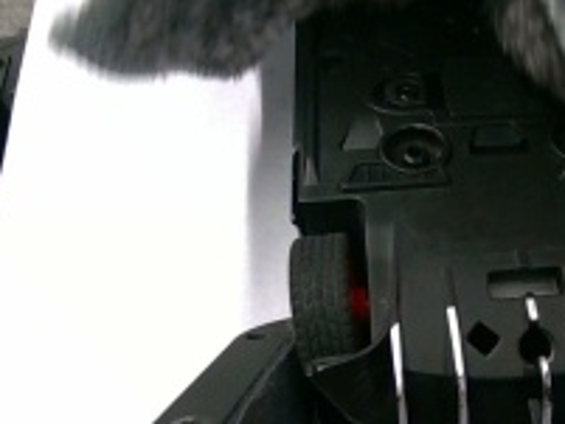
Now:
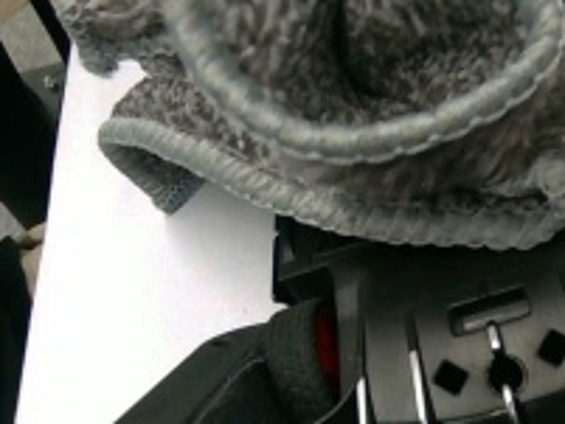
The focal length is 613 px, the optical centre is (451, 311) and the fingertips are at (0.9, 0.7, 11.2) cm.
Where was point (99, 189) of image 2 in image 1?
[61, 132]
